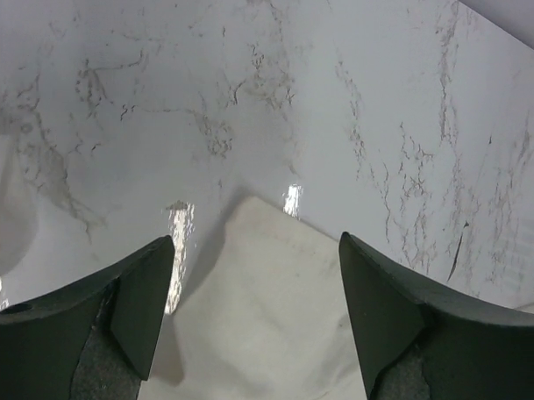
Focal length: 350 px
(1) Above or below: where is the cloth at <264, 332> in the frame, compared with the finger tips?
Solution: below
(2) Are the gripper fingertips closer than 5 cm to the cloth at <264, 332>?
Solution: no
